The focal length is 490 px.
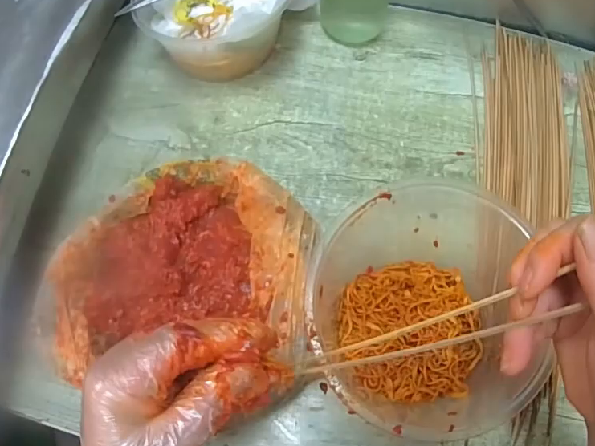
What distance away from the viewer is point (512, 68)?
50.7 cm

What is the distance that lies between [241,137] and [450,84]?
237 millimetres

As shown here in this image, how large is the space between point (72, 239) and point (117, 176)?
119mm

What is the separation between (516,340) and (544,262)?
0.039 m

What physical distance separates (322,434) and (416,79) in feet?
1.233

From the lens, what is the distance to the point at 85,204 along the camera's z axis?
18.34 inches

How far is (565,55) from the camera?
53.9 centimetres

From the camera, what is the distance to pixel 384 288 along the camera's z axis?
387 millimetres

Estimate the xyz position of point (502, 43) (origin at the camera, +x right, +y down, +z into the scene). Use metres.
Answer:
(0.246, -0.217, 0.527)

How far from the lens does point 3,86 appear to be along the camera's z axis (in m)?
0.384

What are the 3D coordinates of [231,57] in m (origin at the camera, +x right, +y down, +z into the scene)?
(-0.067, -0.169, 0.480)

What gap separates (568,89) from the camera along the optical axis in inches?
20.10

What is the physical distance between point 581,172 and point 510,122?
3.79 inches

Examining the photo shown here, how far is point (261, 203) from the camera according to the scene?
381mm

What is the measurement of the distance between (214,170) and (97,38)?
21.8 centimetres

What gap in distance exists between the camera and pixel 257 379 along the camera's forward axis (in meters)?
0.242

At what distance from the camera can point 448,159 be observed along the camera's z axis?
0.477 meters

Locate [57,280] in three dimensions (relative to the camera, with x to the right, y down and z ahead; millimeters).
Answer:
(-194, 46, 363)
